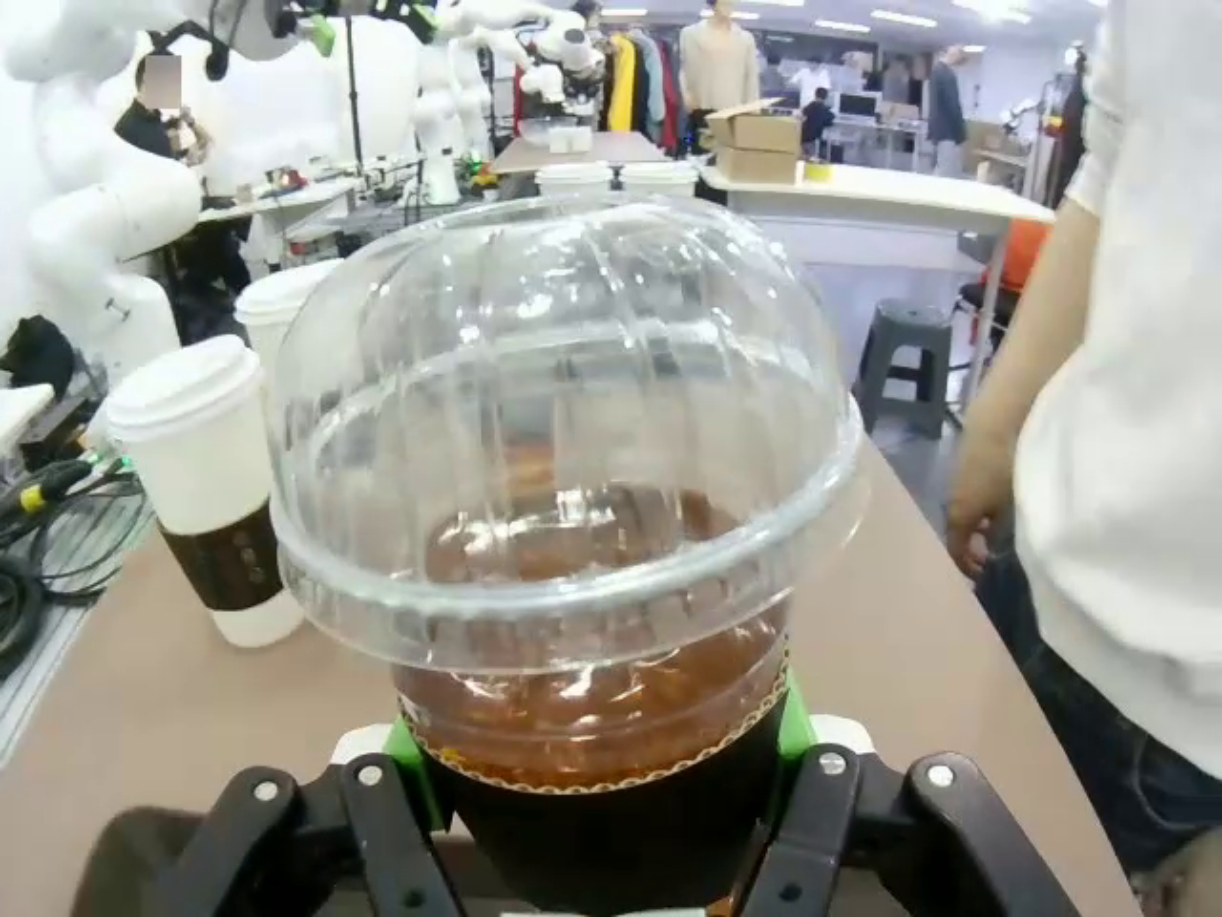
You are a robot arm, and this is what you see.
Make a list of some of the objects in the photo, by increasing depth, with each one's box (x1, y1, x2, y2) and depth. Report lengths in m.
white paper cup: [105, 336, 304, 648], 0.276 m
white paper cup: [235, 258, 342, 371], 0.392 m
white paper cup: [621, 162, 697, 197], 0.707 m
cardboard box: [708, 99, 802, 183], 1.636 m
gray stool: [853, 300, 953, 439], 2.183 m
yellow garment: [607, 34, 638, 132], 3.650 m
cardboard box: [878, 101, 920, 122], 5.386 m
computer monitor: [836, 92, 880, 118], 5.396 m

